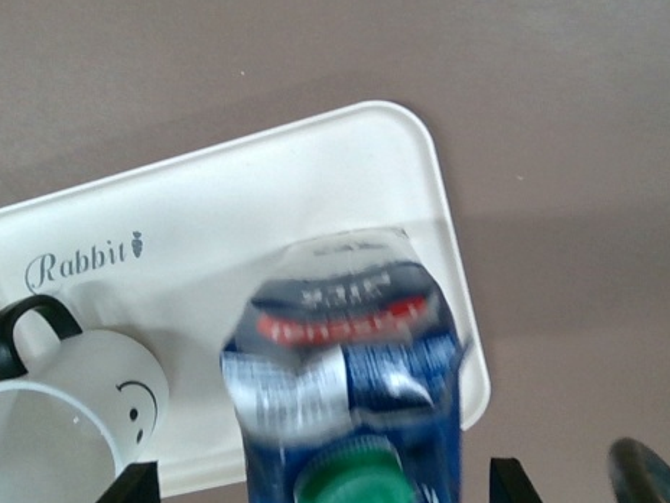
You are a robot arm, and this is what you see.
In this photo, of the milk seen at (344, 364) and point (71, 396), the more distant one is point (71, 396).
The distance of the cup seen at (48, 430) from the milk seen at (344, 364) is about 27.3 centimeters.
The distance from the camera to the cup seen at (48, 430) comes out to 36.4 centimeters.
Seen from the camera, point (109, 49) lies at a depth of 33.5 centimeters.
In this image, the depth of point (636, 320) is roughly 34.9 centimeters.
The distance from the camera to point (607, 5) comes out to 30.4 centimeters.
